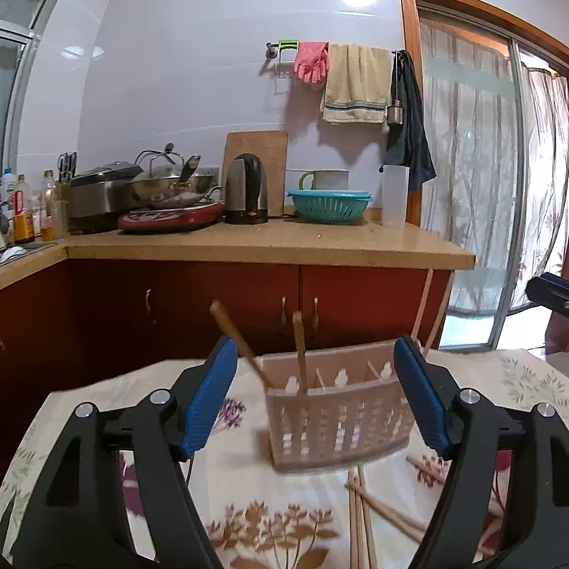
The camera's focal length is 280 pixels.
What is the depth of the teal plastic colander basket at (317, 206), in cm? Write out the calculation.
Actual size ≈ 22.9 cm
Edges: (294, 205), (365, 208)
Size in the image = sqrt((365 - 294)^2 + (208 - 205)^2) = 71 px
Distance = focal length * actual size / size in the image = 280 * 22.9 / 71 = 90.3 cm
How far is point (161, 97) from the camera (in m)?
0.96
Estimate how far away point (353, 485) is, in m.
0.25
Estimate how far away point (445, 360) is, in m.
0.51
